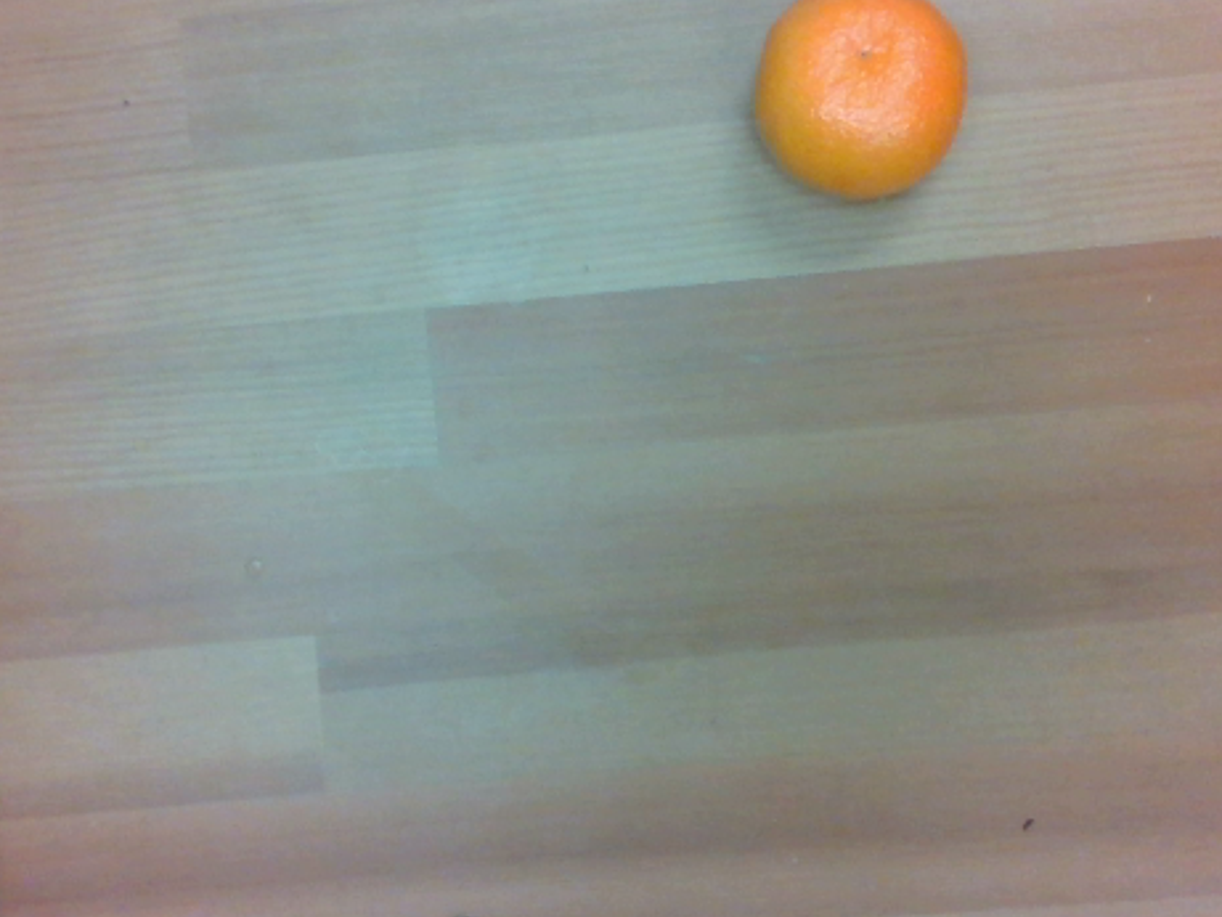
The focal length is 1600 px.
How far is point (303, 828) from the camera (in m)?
0.433
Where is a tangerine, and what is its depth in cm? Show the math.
Location: (857, 91)
Edge pixels: (756, 90), (966, 90)
Apparent size = 966 - 756 = 210 px
Physical size ≈ 5.2 cm
Distance from the camera = focal length × physical size / apparent size = 1600 × 5.2 / 210 = 39.6 cm
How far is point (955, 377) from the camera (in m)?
0.434
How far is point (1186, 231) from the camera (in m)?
0.433
